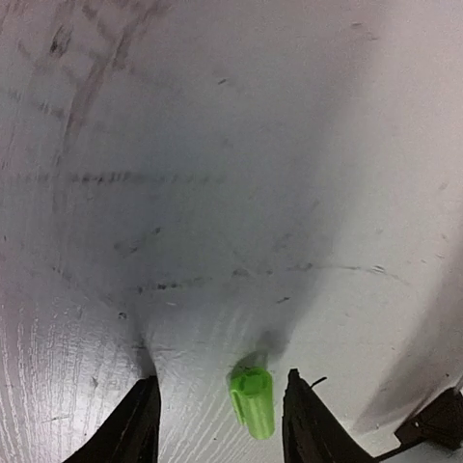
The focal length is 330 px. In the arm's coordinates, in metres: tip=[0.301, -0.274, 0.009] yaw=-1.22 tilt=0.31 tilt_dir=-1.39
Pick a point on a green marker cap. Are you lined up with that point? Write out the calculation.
Green marker cap: pixel (249, 386)
Going straight down, the gripper lands at: (219, 373)
Gap right in the picture ≈ 0.008 m
Gap up in the picture ≈ -0.002 m
Picture right, in the arm's axes = (cos(yaw), sin(yaw)) = (cos(-1.22), sin(-1.22)) = (0.344, -0.939)
Picture up, in the arm's axes = (-sin(yaw), cos(yaw)) = (0.939, 0.344)
Move = gap right × picture right + gap up × picture up = 0.008 × (0.344, -0.939) + (-0.002) × (0.939, 0.344) = (0.001, -0.008) m
New position = tip + move = (0.301, -0.274) + (0.001, -0.008) = (0.302, -0.282) m
Length of the move = √(0.001² + (-0.008)²) = 0.008 m
Lined up (within 0.02 m)? 0.008 < 0.02, so yes
